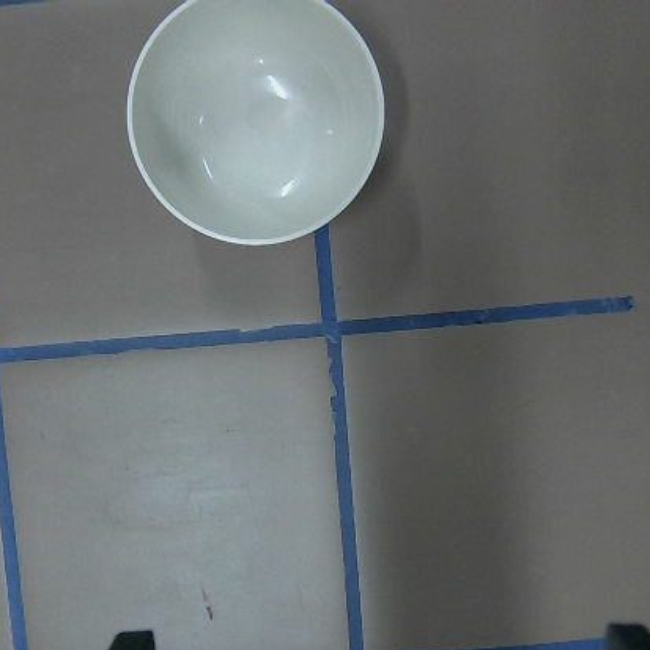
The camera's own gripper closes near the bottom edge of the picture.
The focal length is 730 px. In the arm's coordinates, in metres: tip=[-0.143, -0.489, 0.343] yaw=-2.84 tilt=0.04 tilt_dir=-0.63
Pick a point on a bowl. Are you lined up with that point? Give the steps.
Bowl: pixel (257, 98)
Going straight down, the gripper lands at: (348, 424)
Offset right in the picture ≈ -0.061 m
Offset up in the picture ≈ 0.222 m
Picture right, in the arm's axes = (cos(yaw), sin(yaw)) = (cos(-2.84), sin(-2.84)) = (-0.955, -0.297)
Picture up, in the arm's axes = (-sin(yaw), cos(yaw)) = (0.297, -0.955)
Move = offset right × picture right + offset up × picture up = -0.061 × (-0.955, -0.297) + 0.222 × (0.297, -0.955) = (0.124, -0.194) m
New position = tip + move = (-0.143, -0.489) + (0.124, -0.194) = (-0.019, -0.683) m
Length of the move = √(0.124² + (-0.194)²) = 0.230 m
Lined up (within 0.02 m)? 0.230 ≥ 0.02, so no
